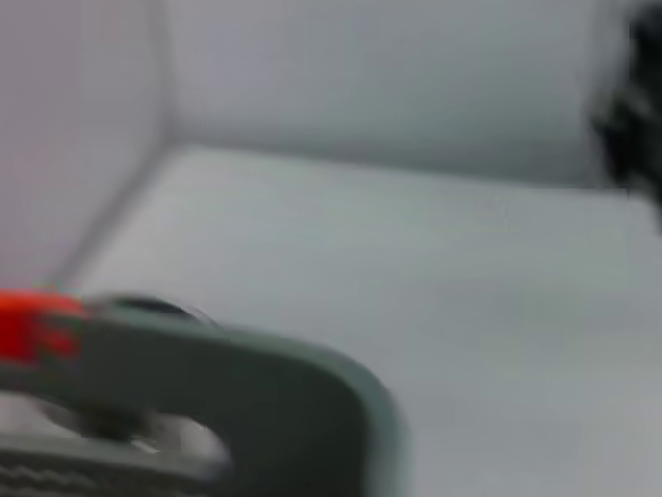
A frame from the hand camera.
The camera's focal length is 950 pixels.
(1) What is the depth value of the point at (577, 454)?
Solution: about 54.6 cm
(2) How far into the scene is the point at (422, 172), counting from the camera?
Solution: about 89.1 cm
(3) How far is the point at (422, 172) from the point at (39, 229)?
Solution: about 37.8 cm
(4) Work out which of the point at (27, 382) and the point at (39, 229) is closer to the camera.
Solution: the point at (27, 382)
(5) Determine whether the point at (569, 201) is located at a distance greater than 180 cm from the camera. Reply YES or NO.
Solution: NO
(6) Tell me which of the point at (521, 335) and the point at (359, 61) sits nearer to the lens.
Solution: the point at (521, 335)
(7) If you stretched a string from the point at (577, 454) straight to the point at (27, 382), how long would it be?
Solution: about 32.9 cm
